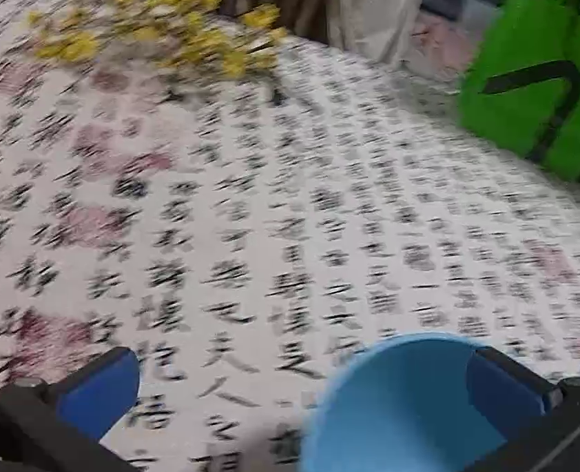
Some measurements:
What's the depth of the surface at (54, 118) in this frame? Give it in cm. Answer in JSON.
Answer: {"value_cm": 36.9}
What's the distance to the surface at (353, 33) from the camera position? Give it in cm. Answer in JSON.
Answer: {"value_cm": 117.8}
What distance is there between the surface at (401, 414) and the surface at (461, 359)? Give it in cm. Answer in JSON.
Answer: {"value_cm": 4.2}
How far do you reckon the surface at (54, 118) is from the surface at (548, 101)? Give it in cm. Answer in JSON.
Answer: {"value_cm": 53.0}
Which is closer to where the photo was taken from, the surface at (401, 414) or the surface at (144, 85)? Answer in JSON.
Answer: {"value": "surface at (401, 414)"}
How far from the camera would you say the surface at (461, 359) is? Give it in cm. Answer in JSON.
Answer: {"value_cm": 23.5}
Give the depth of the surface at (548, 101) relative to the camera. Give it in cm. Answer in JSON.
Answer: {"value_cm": 54.8}
